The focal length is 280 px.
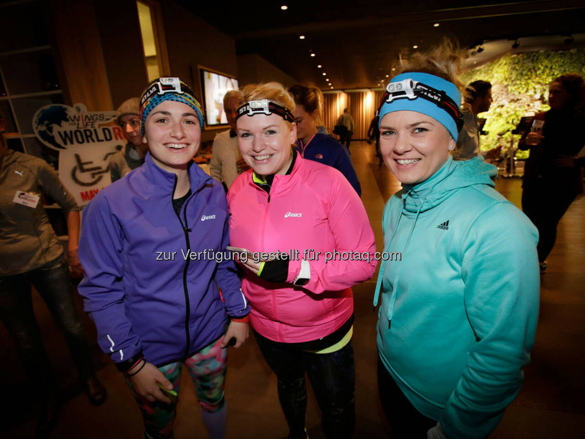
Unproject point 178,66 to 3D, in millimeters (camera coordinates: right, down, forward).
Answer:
(-2153, -2895, 5177)

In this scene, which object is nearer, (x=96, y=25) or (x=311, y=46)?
(x=96, y=25)

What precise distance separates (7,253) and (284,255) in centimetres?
182

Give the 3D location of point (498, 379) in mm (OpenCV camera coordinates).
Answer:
(575, 445, 790)

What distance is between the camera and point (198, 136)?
1.25m

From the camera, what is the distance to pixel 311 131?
7.79 feet

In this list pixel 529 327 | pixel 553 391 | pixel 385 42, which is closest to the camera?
pixel 529 327

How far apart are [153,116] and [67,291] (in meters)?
1.57

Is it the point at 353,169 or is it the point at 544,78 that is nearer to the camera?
the point at 353,169

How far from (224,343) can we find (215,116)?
5.99 metres

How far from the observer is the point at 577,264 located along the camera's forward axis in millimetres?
3624

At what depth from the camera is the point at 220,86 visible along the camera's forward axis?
21.5 ft

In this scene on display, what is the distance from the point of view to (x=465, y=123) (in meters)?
2.59

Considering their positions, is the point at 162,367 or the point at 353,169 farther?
the point at 353,169

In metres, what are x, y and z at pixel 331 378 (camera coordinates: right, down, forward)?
(0.18, 0.75, 1.32)

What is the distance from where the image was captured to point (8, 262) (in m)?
1.69

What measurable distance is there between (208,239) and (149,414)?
0.83 meters

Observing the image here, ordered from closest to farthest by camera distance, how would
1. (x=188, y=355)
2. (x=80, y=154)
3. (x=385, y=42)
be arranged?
(x=188, y=355) → (x=80, y=154) → (x=385, y=42)

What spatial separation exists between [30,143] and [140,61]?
1714 millimetres

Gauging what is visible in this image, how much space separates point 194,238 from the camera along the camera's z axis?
3.97 feet

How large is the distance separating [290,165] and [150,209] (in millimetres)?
635

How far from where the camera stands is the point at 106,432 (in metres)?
1.78

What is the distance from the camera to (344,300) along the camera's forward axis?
1.39m
